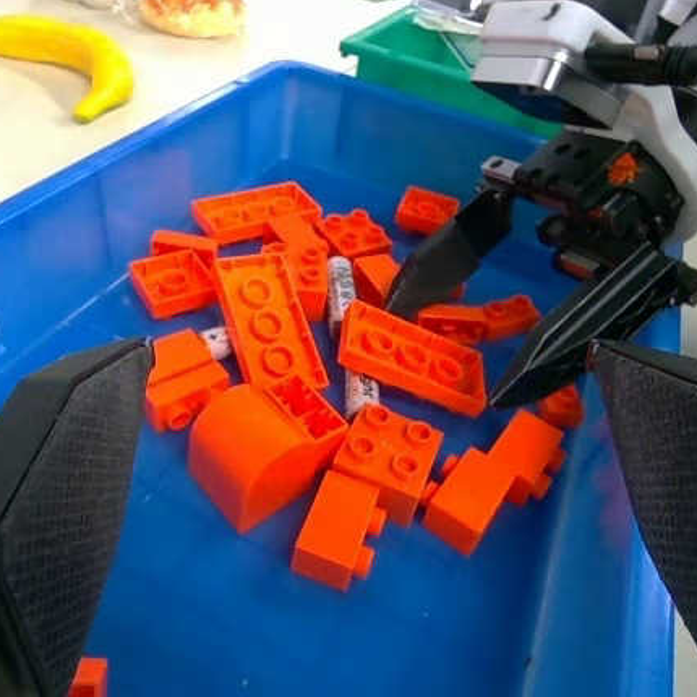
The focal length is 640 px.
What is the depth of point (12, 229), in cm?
22.1
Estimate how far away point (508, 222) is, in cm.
28.3
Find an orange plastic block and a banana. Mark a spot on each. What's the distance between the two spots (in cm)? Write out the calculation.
Orange plastic block: pixel (331, 551), depth ~ 18.7 cm
Banana: pixel (34, 39), depth ~ 46.5 cm
Offset across the image ~ 35.0 cm
Depth offset = 46.5 - 18.7 = 27.8 cm
Total distance = sqrt(offset across the image**2 + depth offset**2) = sqrt(35.0**2 + 27.8**2) = 44.7 cm
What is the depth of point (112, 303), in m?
0.275
